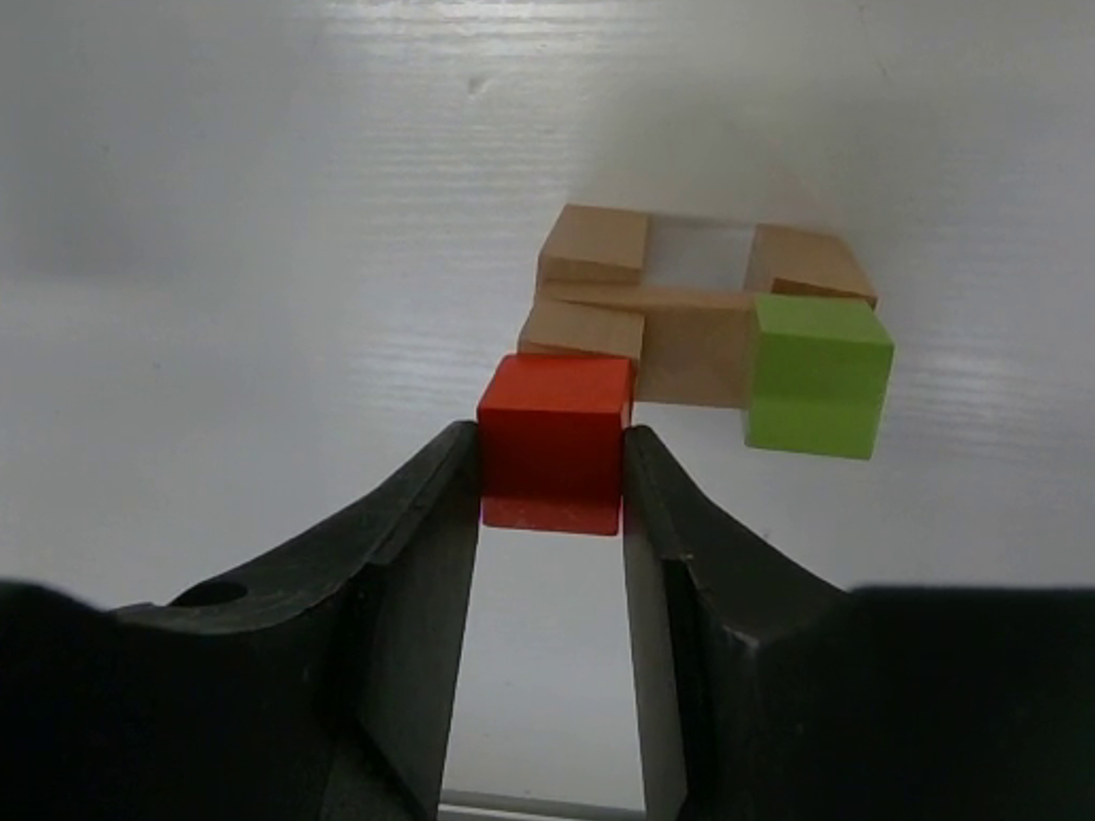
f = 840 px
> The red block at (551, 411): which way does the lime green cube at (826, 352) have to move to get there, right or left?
left
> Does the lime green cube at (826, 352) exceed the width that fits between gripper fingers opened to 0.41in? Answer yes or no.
yes
